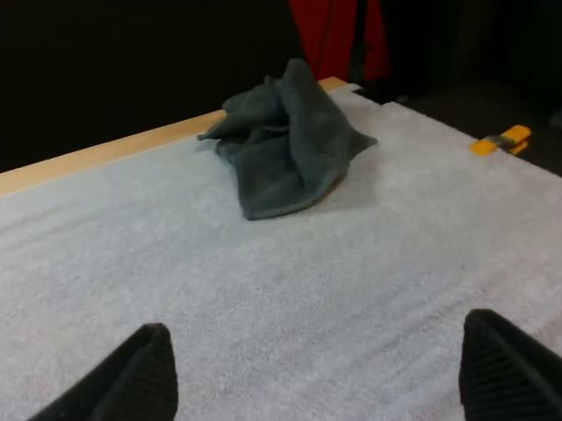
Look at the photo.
- depth at the point at (79, 298): 0.51 metres.
- the point at (93, 13) vs the point at (77, 367) farther: The point at (93, 13).
- the point at (190, 344) distance from lens: 0.47 metres.
